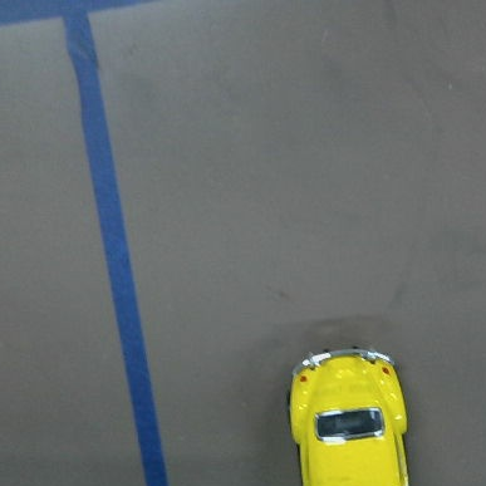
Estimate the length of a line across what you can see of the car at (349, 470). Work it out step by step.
Real size ≈ 4.0 cm
Edge pixels: (301, 476), (406, 465)
Size in the image = sqrt((406 - 301)^2 + (476 - 465)^2) = 106 px
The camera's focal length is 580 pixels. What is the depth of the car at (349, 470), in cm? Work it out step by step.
Distance from the camera = focal length * real size / size in the image = 580 * 4.0 / 106 = 21.9 cm
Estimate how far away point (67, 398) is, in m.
0.256
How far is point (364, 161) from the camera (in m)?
0.231
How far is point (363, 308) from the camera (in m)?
0.243
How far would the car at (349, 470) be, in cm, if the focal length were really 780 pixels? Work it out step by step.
Distance from the camera = focal length * real size / size in the image = 780 * 4.0 / 106 = 29.4 cm
